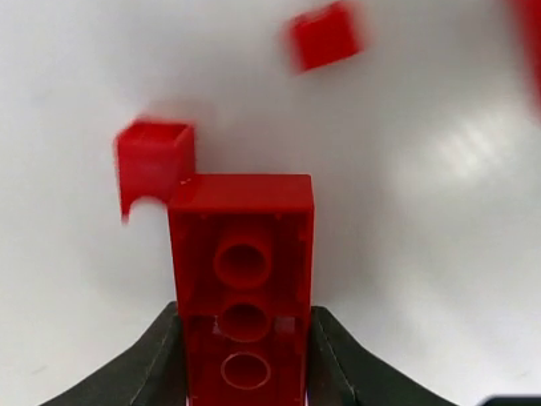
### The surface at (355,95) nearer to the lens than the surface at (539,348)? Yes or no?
yes

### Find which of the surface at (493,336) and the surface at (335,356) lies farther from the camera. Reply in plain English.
Looking at the surface at (493,336) and the surface at (335,356), the one further back is the surface at (493,336).

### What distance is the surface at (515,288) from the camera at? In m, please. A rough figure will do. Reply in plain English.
Judging by eye, the surface at (515,288) is 0.14 metres from the camera.

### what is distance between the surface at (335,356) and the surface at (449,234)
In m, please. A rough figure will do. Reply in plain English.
The distance from the surface at (335,356) to the surface at (449,234) is 0.05 metres.

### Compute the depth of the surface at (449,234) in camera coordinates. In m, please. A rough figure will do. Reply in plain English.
Relative to the camera, the surface at (449,234) sits at a depth of 0.14 metres.

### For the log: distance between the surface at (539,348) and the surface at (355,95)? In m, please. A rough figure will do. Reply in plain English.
The 3D distance between the surface at (539,348) and the surface at (355,95) comes to 0.09 metres.

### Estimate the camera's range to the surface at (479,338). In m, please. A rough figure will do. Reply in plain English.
The depth of the surface at (479,338) is 0.15 metres.

